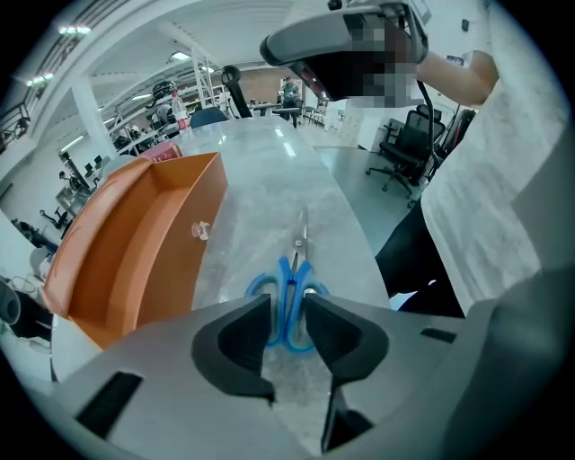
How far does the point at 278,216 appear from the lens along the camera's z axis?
0.557 feet

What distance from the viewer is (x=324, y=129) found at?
10.726 ft

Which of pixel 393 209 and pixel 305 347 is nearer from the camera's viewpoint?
pixel 305 347

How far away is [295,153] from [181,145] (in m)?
0.473

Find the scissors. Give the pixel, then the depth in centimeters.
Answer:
(290, 278), 12.0 centimeters

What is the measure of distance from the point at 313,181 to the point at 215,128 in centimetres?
65.9

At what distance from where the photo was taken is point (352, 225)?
163 mm

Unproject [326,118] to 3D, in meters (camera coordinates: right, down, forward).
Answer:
(1.123, -3.226, 3.200)

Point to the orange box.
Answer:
(145,242)

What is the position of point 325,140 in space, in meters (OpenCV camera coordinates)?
(0.825, -1.937, 2.590)

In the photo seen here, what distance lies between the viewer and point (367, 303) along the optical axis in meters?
0.108

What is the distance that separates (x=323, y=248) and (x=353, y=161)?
90.46 inches

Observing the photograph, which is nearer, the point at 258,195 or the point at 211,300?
the point at 211,300

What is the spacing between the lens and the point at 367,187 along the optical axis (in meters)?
1.446

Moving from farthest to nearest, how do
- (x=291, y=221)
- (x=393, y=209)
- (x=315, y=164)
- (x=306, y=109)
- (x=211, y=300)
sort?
1. (x=306, y=109)
2. (x=393, y=209)
3. (x=315, y=164)
4. (x=291, y=221)
5. (x=211, y=300)

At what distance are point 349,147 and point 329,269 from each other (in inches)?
117.77

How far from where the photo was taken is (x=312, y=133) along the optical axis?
2.943 m

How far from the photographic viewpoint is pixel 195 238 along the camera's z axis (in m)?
0.122

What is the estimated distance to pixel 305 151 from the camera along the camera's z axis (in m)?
0.302
